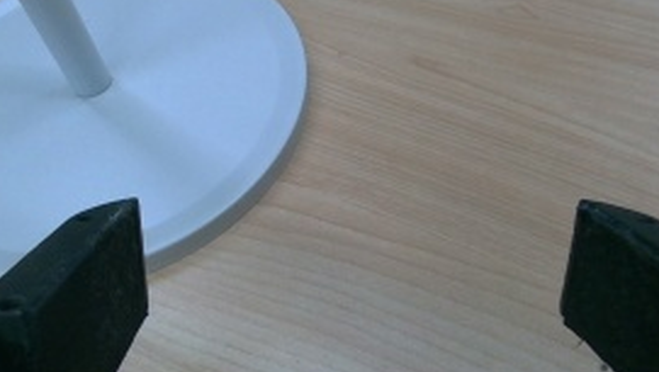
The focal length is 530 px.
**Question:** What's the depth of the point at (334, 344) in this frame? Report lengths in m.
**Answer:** 0.191 m

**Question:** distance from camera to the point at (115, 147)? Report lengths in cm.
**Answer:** 23.5 cm

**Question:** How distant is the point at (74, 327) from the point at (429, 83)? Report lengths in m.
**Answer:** 0.219 m

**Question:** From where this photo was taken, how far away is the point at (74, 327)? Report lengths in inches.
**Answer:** 2.8 in

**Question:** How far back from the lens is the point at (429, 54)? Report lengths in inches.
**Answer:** 10.7 in

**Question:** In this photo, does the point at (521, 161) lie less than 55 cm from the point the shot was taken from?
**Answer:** Yes

